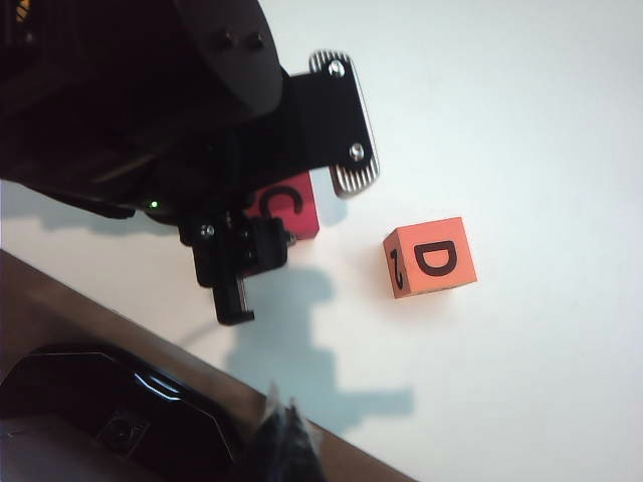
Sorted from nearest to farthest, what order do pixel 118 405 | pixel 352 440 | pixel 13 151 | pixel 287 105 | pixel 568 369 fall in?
1. pixel 13 151
2. pixel 287 105
3. pixel 352 440
4. pixel 568 369
5. pixel 118 405

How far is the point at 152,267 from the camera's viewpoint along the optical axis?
36.6 centimetres

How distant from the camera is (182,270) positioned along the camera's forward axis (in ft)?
1.208

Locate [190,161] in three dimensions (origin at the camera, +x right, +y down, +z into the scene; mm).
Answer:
(-61, -35, 203)

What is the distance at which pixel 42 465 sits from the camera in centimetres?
63.9

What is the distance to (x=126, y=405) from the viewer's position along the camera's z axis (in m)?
0.916

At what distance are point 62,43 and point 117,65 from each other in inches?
0.58

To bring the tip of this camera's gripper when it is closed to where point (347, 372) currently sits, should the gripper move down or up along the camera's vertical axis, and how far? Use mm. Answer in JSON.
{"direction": "down", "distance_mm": 69}

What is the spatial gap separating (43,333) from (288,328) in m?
0.911

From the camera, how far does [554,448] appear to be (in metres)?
0.369

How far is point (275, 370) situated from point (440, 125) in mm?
259

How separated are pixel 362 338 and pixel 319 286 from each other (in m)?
0.054

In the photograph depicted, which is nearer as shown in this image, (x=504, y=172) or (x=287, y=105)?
(x=287, y=105)

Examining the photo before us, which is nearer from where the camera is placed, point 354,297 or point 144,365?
point 354,297

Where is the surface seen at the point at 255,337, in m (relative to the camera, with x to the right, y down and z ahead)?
(-0.057, 0.078, 0.363)

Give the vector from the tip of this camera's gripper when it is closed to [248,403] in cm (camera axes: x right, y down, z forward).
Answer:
(-17.1, 33.9, 95.5)

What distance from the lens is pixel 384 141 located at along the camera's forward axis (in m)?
0.409

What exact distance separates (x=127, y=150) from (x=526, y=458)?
371 mm

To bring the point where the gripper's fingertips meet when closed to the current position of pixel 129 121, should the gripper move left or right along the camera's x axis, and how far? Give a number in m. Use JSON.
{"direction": "left", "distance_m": 0.049}

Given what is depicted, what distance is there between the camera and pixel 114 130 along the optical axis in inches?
5.46

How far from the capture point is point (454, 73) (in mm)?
429

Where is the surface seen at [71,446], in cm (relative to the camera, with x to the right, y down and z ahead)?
(-43.4, 35.2, 77.9)

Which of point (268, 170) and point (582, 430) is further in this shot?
point (582, 430)

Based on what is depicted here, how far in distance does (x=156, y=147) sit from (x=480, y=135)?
0.340 meters

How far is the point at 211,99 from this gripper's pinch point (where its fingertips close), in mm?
90

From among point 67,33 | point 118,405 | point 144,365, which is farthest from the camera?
point 144,365

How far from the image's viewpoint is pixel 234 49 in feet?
0.461
